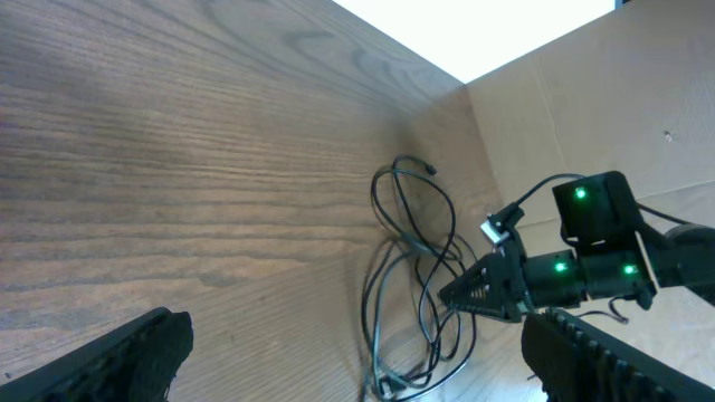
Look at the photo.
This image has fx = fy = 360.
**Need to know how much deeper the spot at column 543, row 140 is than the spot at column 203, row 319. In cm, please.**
64.0cm

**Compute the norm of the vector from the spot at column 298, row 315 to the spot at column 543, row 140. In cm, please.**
80.3cm

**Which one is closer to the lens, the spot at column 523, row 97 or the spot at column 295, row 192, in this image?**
the spot at column 295, row 192

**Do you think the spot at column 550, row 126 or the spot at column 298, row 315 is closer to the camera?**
the spot at column 298, row 315

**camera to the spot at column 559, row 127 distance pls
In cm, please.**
86.6cm

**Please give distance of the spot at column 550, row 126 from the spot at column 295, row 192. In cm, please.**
76.2cm

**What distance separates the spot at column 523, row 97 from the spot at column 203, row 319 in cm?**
90.6cm

